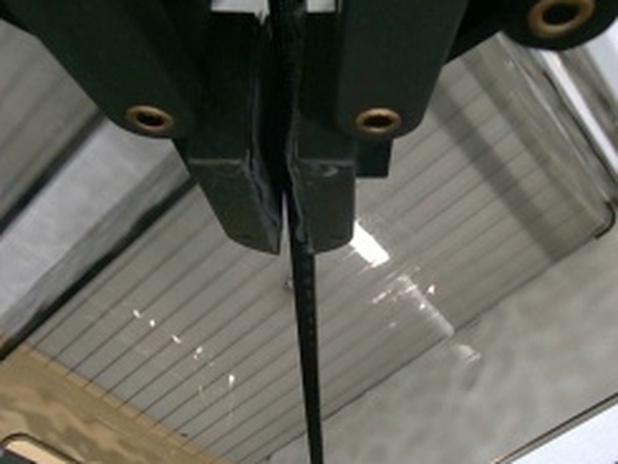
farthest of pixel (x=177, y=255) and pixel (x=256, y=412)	Pixel (x=256, y=412).
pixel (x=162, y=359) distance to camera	26.3 centimetres.
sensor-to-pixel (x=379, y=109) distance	6.6 centimetres.
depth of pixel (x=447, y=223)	23.0 centimetres.
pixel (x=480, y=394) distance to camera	22.4 centimetres.
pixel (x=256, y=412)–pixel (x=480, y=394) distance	11.6 centimetres.
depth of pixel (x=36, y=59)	19.8 centimetres.
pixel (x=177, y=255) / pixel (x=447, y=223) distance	11.5 centimetres.
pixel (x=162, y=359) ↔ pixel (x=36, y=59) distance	13.9 centimetres.
